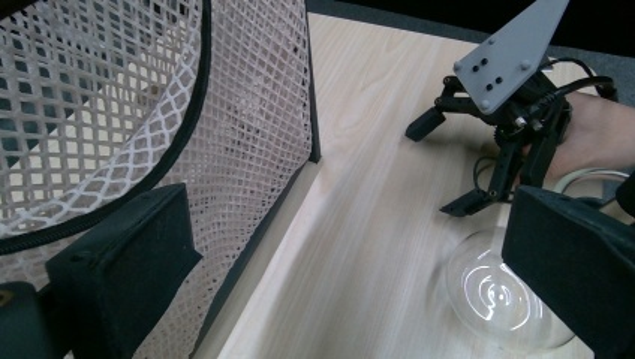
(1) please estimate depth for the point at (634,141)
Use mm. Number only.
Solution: 264
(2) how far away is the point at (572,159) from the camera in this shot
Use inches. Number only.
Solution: 10.6
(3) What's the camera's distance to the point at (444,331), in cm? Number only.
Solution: 25.6
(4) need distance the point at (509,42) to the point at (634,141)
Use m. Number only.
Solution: 0.143
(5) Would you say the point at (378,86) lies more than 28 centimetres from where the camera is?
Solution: yes
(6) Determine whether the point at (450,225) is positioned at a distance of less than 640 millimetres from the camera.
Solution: yes
